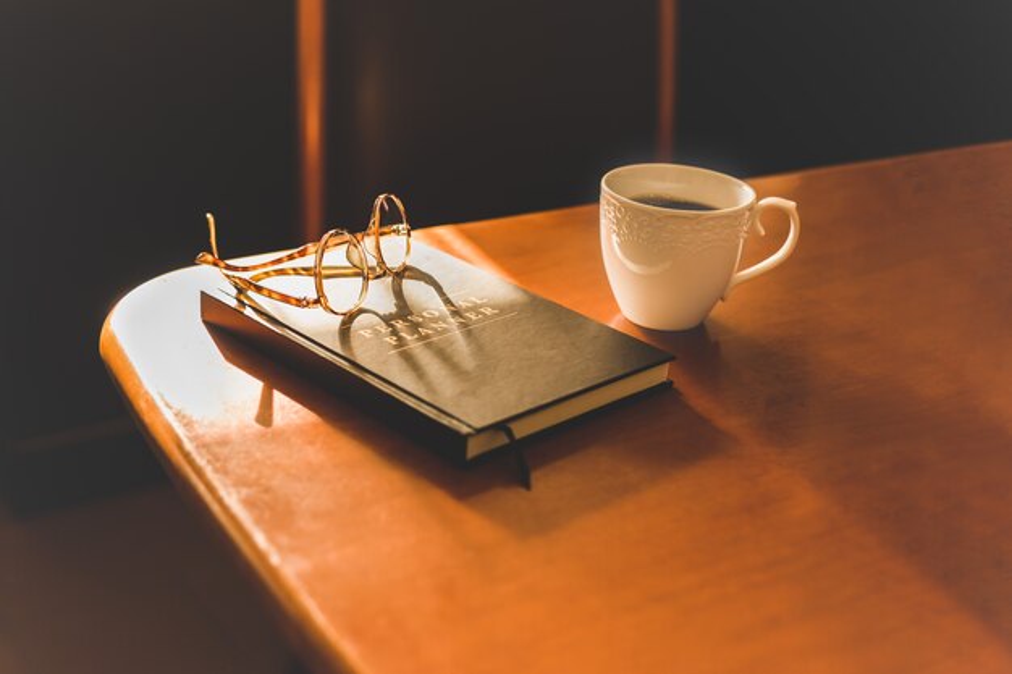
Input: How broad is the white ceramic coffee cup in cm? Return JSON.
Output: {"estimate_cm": 8.3}
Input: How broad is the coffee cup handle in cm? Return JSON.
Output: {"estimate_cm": 2.6}
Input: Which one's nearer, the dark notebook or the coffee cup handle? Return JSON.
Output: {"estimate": "dark notebook"}
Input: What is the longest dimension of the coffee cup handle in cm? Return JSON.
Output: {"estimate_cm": 6.2}
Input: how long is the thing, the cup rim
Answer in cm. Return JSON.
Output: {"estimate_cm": 7.9}
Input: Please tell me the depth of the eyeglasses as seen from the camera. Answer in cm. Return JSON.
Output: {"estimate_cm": 79.4}
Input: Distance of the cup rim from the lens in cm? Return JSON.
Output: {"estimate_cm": 75.8}
